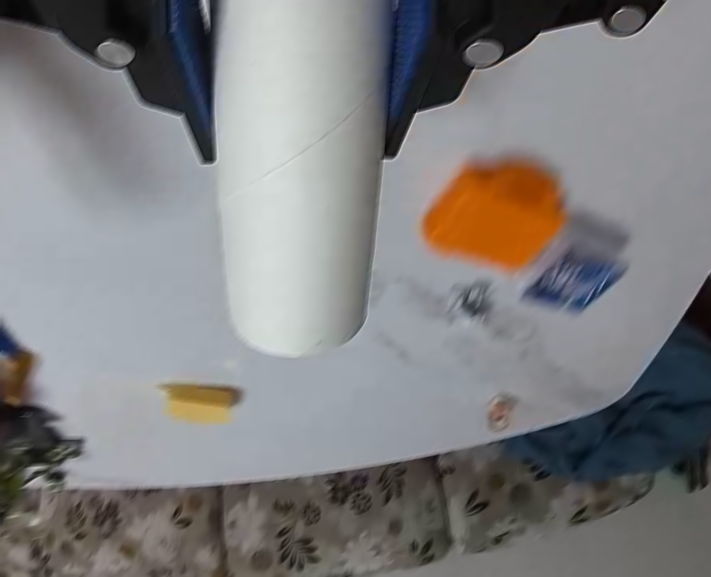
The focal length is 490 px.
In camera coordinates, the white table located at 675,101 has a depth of 8.5 inches.
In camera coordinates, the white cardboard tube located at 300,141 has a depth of 3.8 inches.
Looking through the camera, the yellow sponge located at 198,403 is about 15.0 inches away.
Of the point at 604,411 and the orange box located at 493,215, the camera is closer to the orange box located at 493,215.
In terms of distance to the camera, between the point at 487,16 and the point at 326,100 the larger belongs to the point at 326,100.
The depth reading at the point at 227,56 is 3.5 inches.
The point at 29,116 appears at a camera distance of 6.8 inches.
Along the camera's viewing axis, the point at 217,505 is 58.8 inches out.
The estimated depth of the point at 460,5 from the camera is 2.7 inches.
